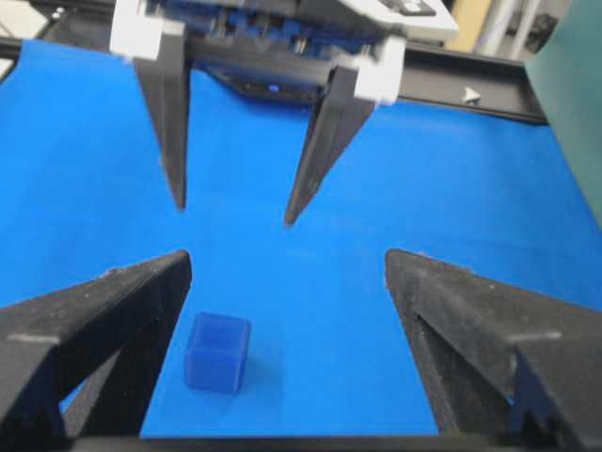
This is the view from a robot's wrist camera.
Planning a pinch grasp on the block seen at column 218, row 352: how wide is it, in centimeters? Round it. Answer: about 4 cm
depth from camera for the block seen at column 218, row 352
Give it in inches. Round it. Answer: about 16 in
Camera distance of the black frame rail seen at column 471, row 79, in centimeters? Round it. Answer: about 83 cm
